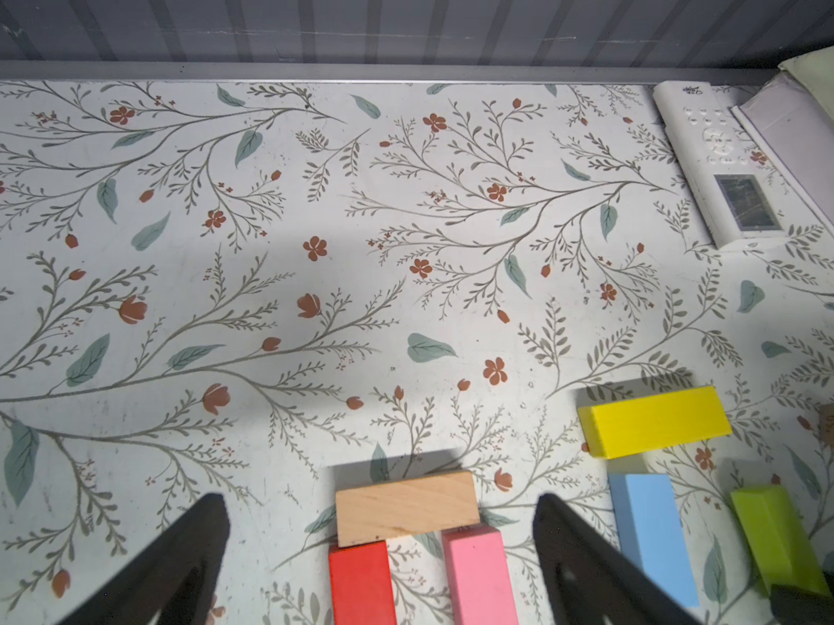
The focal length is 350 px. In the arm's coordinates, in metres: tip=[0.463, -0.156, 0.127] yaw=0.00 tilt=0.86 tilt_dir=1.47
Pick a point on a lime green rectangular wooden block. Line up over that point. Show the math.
Lime green rectangular wooden block: at (762, 504)
Spot straight below the gripper: (355, 487)
Offset right in the image ≈ 0.230 m
Offset up in the image ≈ -0.010 m
Image right, in the arm's axes = (cos(yaw), sin(yaw)) = (cos(0.00), sin(0.00)) = (1.000, 0.000)
Image up, in the arm's axes = (-sin(yaw), cos(yaw)) = (0.000, 1.000)
Move = offset right × image right + offset up × image up = 0.230 × (1.000, 0.000) + (-0.010) × (0.000, 1.000) = (0.230, -0.010) m
Target = tip + move = (0.463, -0.156) + (0.230, -0.010) = (0.693, -0.166) m
Distance to move = √(0.230² + (-0.010)²) = 0.230 m
Lined up before moving (within 0.02 m)? 0.230 ≥ 0.02, so no
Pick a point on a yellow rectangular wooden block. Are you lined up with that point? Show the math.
Yellow rectangular wooden block: at (634, 426)
Spot straight below the gripper: (355, 487)
Offset right in the image ≈ 0.167 m
Offset up in the image ≈ 0.030 m
Image right, in the arm's axes = (cos(yaw), sin(yaw)) = (cos(0.00), sin(0.00)) = (1.000, 0.000)
Image up, in the arm's axes = (-sin(yaw), cos(yaw)) = (0.000, 1.000)
Move = offset right × image right + offset up × image up = 0.167 × (1.000, 0.000) + 0.030 × (0.000, 1.000) = (0.167, 0.030) m
Target = tip + move = (0.463, -0.156) + (0.167, 0.030) = (0.630, -0.126) m
Distance to move = √(0.167² + 0.030²) = 0.170 m
Lined up (within 0.02 m)? 0.170 ≥ 0.02, so no
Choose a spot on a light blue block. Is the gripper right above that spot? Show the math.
Light blue block: at (648, 519)
Spot straight below the gripper: (355, 487)
Offset right in the image ≈ 0.163 m
Offset up in the image ≈ -0.016 m
Image right, in the arm's axes = (cos(yaw), sin(yaw)) = (cos(0.00), sin(0.00)) = (1.000, 0.000)
Image up, in the arm's axes = (-sin(yaw), cos(yaw)) = (0.000, 1.000)
Move = offset right × image right + offset up × image up = 0.163 × (1.000, 0.000) + (-0.016) × (0.000, 1.000) = (0.163, -0.016) m
Target = tip + move = (0.463, -0.156) + (0.163, -0.016) = (0.626, -0.172) m
Distance to move = √(0.163² + (-0.016)²) = 0.164 m
Lined up (within 0.02 m)? 0.164 ≥ 0.02, so no
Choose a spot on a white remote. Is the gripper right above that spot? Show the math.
White remote: at (735, 196)
Spot straight below the gripper: (355, 487)
Offset right in the image ≈ 0.295 m
Offset up in the image ≈ 0.194 m
Image right, in the arm's axes = (cos(yaw), sin(yaw)) = (cos(0.00), sin(0.00)) = (1.000, 0.000)
Image up, in the arm's axes = (-sin(yaw), cos(yaw)) = (0.000, 1.000)
Move = offset right × image right + offset up × image up = 0.295 × (1.000, 0.000) + 0.194 × (0.000, 1.000) = (0.295, 0.194) m
Target = tip + move = (0.463, -0.156) + (0.295, 0.194) = (0.758, 0.038) m
Distance to move = √(0.295² + 0.194²) = 0.353 m
Lined up (within 0.02 m)? 0.353 ≥ 0.02, so no
